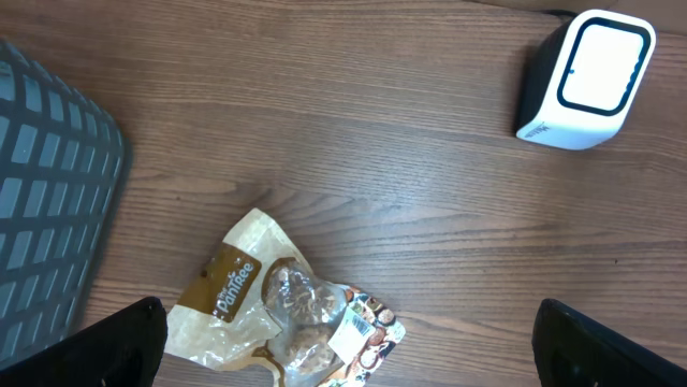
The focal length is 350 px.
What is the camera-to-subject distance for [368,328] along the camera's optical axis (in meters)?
0.362

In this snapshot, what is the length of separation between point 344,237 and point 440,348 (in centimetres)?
16.8

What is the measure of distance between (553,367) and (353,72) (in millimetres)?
377

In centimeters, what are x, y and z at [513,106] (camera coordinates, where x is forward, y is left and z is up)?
(41.5, -20.1, 10.4)

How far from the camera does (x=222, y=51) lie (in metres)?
0.401

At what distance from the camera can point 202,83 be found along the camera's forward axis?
0.398 metres

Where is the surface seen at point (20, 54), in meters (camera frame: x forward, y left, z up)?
(0.243, 0.228, 0.098)

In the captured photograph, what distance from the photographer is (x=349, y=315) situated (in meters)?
0.368

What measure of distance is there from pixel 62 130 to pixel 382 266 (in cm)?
31.8

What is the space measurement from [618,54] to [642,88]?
0.132m

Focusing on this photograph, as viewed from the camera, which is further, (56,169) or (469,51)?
(469,51)

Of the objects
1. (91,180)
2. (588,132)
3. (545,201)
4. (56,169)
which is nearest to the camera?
(56,169)

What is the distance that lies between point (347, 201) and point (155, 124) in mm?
235

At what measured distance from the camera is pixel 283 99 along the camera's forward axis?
1.318 ft

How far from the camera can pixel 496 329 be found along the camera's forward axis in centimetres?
39.9

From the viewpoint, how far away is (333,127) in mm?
403

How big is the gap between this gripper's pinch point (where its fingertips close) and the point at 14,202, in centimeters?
26.2

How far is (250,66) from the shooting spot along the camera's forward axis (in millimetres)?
402

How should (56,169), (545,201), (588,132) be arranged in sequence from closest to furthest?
1. (56,169)
2. (588,132)
3. (545,201)

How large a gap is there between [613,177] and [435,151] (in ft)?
0.724

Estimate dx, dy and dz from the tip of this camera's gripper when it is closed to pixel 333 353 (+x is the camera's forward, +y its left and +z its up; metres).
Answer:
(0.254, 0.012, -0.125)

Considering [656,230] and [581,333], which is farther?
[656,230]

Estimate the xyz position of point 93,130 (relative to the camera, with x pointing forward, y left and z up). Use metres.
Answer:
(0.305, 0.223, 0.056)

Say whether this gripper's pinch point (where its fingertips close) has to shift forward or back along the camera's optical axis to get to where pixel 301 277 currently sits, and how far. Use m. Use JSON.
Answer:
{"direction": "forward", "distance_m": 0.273}

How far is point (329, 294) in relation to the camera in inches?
14.66

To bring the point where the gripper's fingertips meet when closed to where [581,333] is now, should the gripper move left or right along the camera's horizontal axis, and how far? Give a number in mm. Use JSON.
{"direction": "right", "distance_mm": 53}
